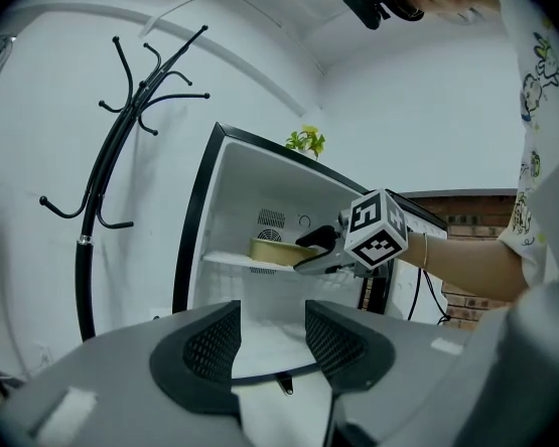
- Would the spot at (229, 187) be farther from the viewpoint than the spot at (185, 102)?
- no
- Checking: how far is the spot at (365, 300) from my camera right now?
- 12.9 in
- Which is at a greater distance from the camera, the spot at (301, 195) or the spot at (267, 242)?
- the spot at (301, 195)
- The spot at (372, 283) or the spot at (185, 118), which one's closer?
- the spot at (372, 283)
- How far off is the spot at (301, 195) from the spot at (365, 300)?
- 12.7 in
